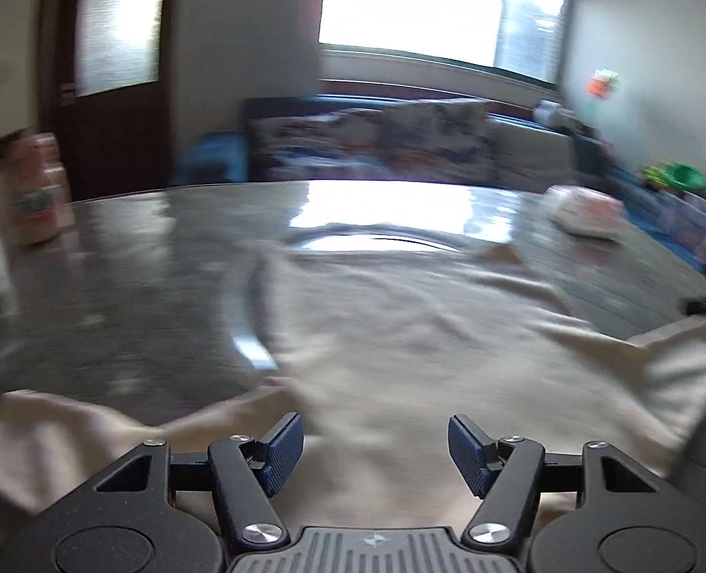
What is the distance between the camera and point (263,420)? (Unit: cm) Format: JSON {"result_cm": 21.0}
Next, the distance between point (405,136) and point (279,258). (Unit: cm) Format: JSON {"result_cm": 168.3}
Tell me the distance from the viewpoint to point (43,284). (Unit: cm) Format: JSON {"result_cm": 33.7}
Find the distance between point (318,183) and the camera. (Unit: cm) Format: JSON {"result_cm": 63.0}
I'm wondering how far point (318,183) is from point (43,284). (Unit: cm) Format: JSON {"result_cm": 44.0}
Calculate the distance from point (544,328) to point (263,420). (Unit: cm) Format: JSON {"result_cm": 24.9}
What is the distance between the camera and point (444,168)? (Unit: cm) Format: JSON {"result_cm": 191.8}
